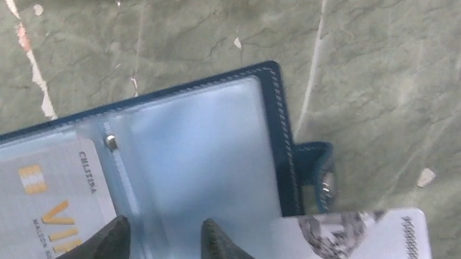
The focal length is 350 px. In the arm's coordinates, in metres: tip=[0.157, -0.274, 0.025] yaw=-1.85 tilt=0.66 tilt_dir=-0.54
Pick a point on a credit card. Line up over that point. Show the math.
Credit card: at (356, 251)
Spot straight below the gripper: (162, 217)
Error right in the image ≈ 0.066 m
Error up in the image ≈ -0.002 m
Image right, in the arm's axes = (cos(yaw), sin(yaw)) = (cos(-1.85), sin(-1.85)) = (-0.276, -0.961)
Image up, in the arm's axes = (-sin(yaw), cos(yaw)) = (0.961, -0.276)
Move = error right × image right + error up × image up = 0.066 × (-0.276, -0.961) + (-0.002) × (0.961, -0.276) = (-0.020, -0.063) m
Target = tip + move = (0.157, -0.274) + (-0.020, -0.063) = (0.137, -0.337) m
Distance to move = √((-0.020)² + (-0.063)²) = 0.066 m
Lined up to begin with (within 0.02 m)? 0.066 ≥ 0.02, so no
